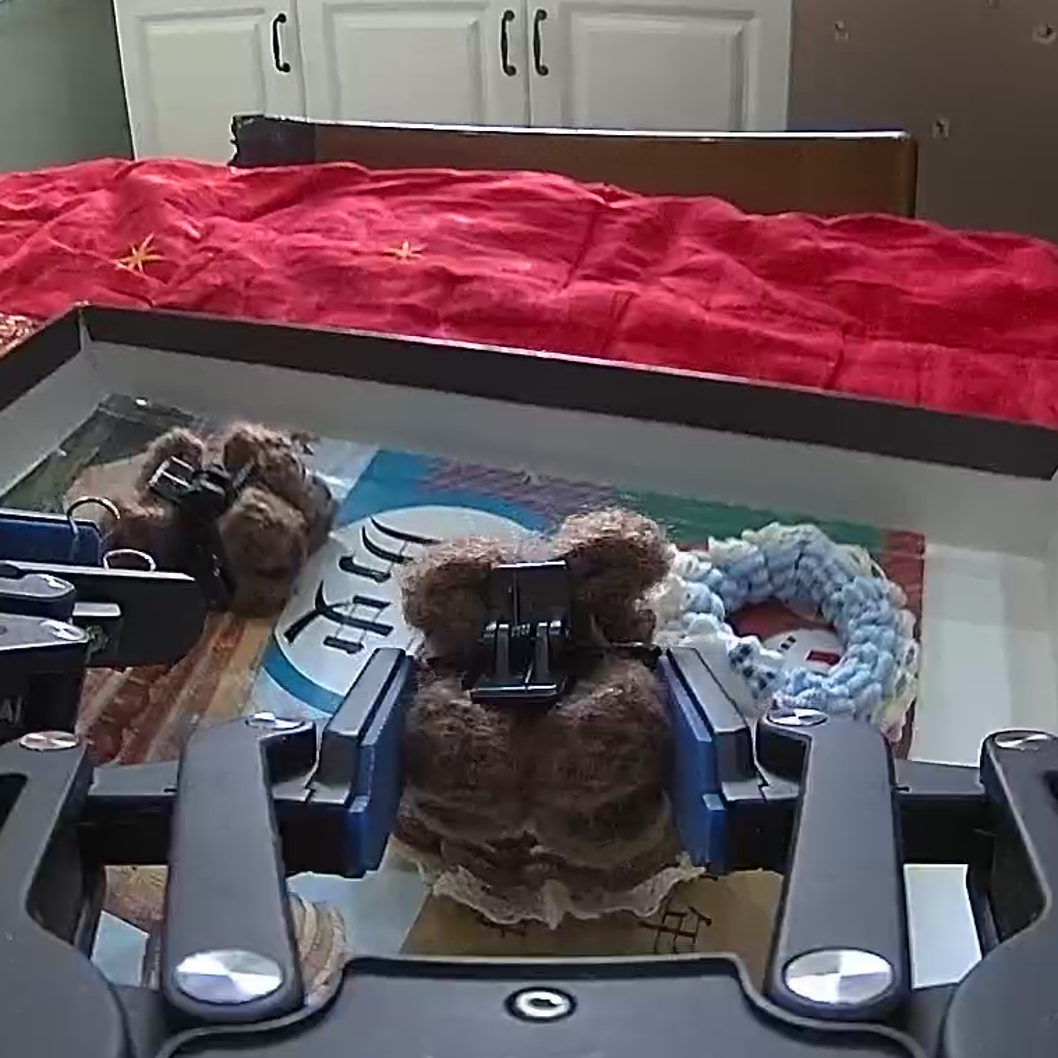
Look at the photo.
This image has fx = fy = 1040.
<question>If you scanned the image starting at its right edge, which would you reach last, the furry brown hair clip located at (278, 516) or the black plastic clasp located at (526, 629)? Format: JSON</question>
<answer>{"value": "the furry brown hair clip"}</answer>
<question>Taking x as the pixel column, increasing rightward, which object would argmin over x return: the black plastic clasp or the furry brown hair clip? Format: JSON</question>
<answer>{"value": "the furry brown hair clip"}</answer>
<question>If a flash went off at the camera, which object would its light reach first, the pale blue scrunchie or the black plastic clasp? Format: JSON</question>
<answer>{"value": "the black plastic clasp"}</answer>
